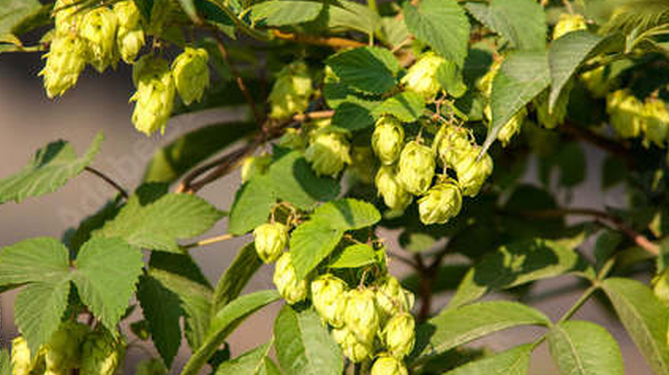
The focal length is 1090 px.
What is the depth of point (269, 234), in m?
0.54
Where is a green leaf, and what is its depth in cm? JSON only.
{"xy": [312, 366], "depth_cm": 53.8}
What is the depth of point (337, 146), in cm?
56.4
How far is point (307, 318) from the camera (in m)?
0.55
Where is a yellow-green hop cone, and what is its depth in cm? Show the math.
Pixel: (152, 94)
Endpoints: (151, 133), (154, 57)
Apparent size = √((154 - 151)² + (133 - 57)²) = 76 px
Actual size ≈ 3.8 cm
Distance from the camera = focal length · actual size / apparent size = 1090 · 3.8 / 76 = 54.5 cm
